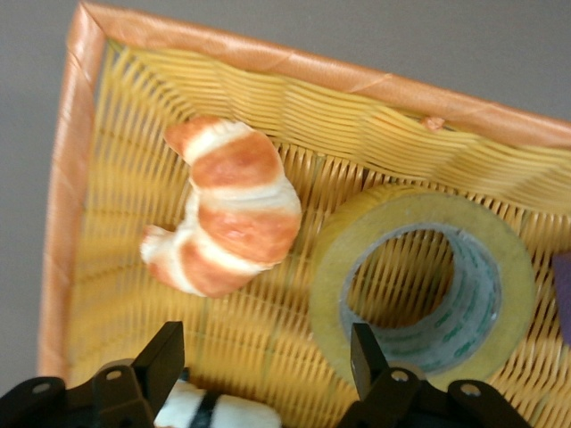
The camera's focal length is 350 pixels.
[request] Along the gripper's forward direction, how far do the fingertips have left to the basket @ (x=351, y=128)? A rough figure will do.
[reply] 1 inch.
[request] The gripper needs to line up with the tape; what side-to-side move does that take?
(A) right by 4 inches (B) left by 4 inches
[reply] A
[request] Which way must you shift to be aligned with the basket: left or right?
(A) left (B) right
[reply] B
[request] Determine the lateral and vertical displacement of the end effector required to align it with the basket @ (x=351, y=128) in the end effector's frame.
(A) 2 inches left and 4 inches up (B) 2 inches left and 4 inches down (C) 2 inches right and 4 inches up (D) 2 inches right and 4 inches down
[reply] C
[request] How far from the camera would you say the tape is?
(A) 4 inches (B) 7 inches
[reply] B
